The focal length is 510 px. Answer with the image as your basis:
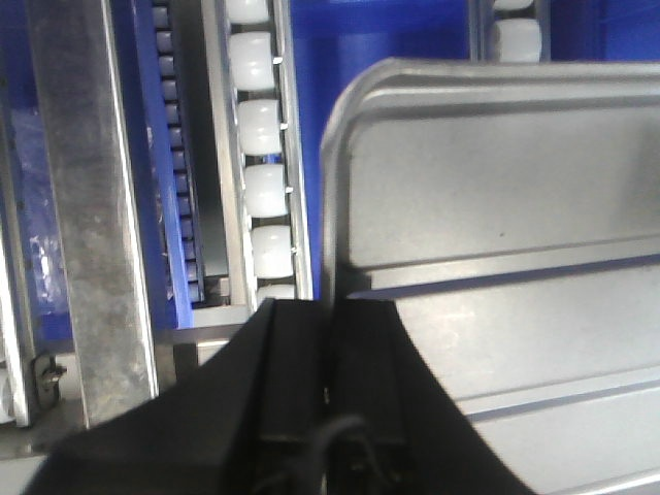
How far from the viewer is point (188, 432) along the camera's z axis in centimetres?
6.2

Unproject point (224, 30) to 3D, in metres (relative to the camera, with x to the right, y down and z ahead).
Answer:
(-0.050, -0.105, 0.276)

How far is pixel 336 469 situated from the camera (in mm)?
77

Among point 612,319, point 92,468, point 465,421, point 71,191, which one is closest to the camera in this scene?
point 92,468

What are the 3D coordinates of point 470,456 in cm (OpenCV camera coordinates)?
(2.0, 3.0, 6.6)

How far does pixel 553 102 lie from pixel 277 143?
0.173m

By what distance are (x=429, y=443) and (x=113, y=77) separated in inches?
9.45

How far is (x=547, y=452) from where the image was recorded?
15.6 cm

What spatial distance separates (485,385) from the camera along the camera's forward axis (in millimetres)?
148

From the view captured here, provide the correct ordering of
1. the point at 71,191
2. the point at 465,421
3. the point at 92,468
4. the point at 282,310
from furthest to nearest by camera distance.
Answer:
the point at 71,191, the point at 282,310, the point at 465,421, the point at 92,468

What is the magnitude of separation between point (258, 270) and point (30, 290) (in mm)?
138

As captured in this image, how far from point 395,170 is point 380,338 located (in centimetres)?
4.5

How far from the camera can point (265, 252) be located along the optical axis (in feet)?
0.943

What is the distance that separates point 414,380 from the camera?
85mm

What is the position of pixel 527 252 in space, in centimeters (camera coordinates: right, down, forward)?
(5.8, 0.8, 14.0)

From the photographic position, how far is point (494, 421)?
15.1 cm

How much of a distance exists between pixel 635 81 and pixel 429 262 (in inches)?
2.65

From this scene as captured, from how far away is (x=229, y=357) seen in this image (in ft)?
0.285

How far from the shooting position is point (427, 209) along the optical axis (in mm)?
129

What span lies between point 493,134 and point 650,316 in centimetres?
8.2

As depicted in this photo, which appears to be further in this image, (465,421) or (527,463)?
(527,463)

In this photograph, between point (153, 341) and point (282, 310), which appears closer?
point (282, 310)

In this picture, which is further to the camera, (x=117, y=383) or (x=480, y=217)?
(x=117, y=383)
